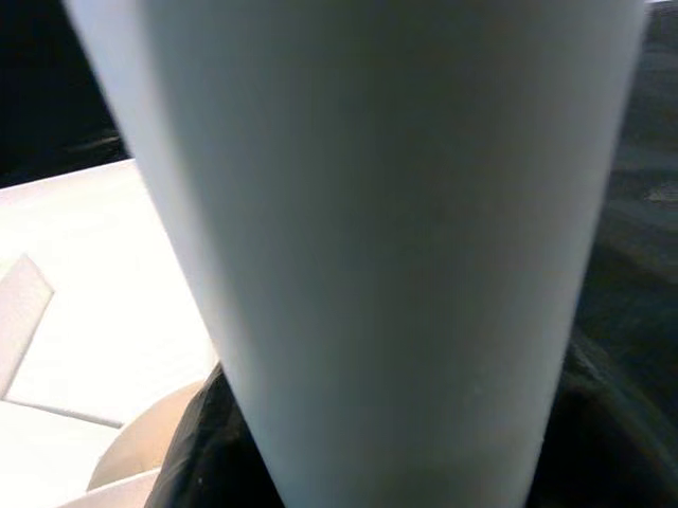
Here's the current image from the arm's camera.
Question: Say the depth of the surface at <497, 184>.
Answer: The surface at <497, 184> sits about 4.1 centimeters away.

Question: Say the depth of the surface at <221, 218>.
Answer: I'd say 4.3 centimeters.

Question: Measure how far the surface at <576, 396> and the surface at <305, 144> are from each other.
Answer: They're about 5.2 centimeters apart.

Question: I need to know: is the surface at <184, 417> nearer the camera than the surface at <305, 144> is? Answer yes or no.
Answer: no

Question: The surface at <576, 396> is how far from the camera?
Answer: I'd say 6.0 centimeters.

